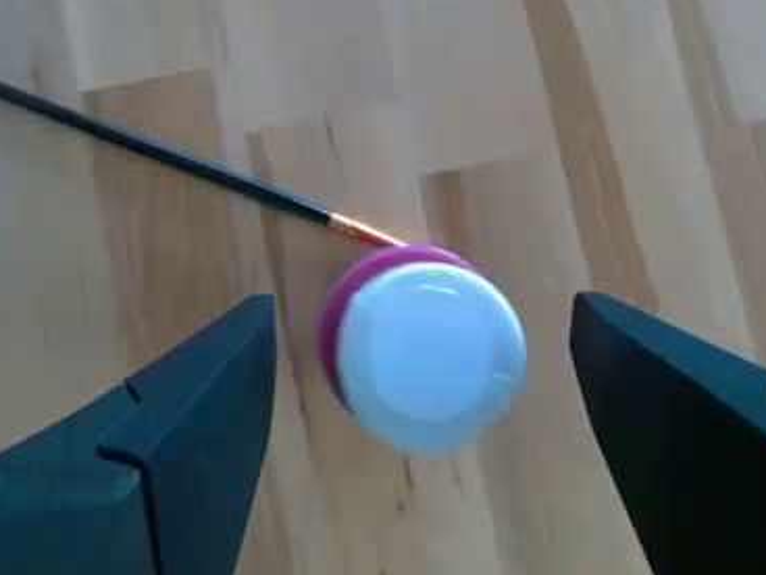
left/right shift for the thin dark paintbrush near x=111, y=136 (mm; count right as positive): -85
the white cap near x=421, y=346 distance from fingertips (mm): 16
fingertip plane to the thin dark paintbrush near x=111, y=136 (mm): 90
